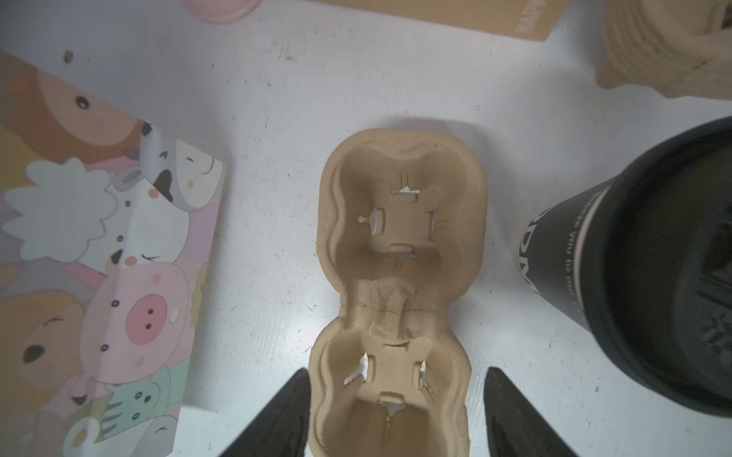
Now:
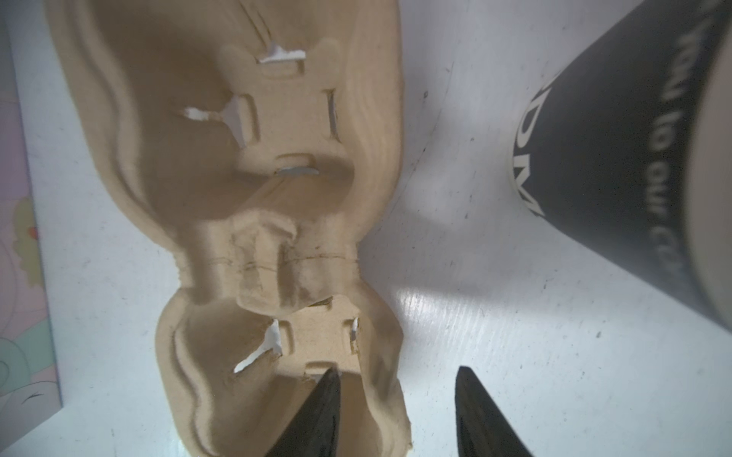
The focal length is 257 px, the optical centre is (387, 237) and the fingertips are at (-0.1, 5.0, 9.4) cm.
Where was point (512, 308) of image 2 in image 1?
[527, 361]
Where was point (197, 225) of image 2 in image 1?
[354, 281]
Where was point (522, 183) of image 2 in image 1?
[525, 273]
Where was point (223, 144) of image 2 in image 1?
[366, 234]
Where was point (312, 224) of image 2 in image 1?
[421, 289]
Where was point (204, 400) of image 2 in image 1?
[328, 398]
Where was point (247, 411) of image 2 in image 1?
[341, 420]
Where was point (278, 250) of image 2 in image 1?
[404, 302]
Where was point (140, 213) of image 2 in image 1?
[332, 271]
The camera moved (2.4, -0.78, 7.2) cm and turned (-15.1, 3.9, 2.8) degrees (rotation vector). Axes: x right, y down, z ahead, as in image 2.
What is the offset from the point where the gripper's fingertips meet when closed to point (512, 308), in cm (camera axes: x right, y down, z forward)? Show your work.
In image 1: (527, 361)
Lens distortion: small, but non-square pixels can throw off triangulation
Estimated depth ≈ 13.9 cm
Right of the camera ≈ 6.7 cm
Down from the camera ≈ 3.6 cm
Offset = (right, down, depth) - fingertips = (6.7, 3.6, 13.9) - (-0.1, 5.0, 9.4) = (6.8, -1.4, 4.5) cm
If I closed now, would that point be between the fingertips? no
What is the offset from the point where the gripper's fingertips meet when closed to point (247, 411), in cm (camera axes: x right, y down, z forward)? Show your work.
In image 1: (341, 420)
Lens distortion: small
Corrected for the turn = (341, 420) rotated by (15.1, -3.9, -2.8) degrees = (336, 336)
Parallax in x = 336 - 247 = 89 px
Pixels from centre = 336 - 387 = -51 px
Depth = (focal length × move right - pixels from centre × move ahead) / parallax = (257 × 2.4 - (-51) × 7.2) / 89 = (616.8 - (-367.2)) / 89 = 984 / 89 = 11.1 cm
Right of the camera ≈ -6.1 cm
Down from the camera ≈ 7.1 cm
Offset = (right, down, depth) - fingertips = (-6.1, 7.1, 11.1) - (-0.1, 5.0, 9.4) = (-6.0, 2.1, 1.7) cm
If I closed now, would that point be between the fingertips? no
